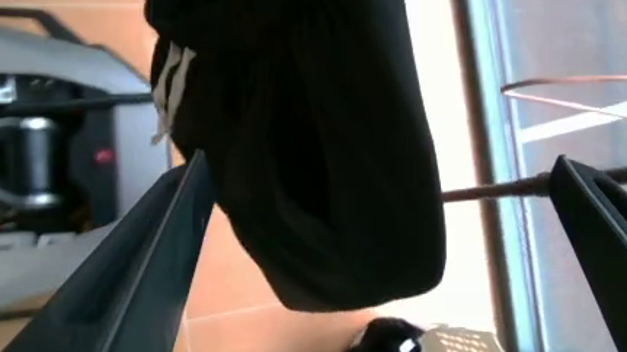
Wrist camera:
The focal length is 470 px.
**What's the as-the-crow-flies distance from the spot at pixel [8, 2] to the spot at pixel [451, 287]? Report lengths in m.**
1.43

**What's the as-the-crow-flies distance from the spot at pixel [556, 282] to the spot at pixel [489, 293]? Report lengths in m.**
0.21

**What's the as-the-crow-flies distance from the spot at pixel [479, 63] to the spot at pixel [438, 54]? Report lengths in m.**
0.13

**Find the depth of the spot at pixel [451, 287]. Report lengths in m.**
1.45

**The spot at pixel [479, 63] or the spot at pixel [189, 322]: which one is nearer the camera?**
spot at pixel [189, 322]

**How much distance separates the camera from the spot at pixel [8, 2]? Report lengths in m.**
1.16

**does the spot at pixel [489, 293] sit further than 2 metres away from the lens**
no

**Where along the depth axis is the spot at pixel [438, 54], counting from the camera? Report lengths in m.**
1.51

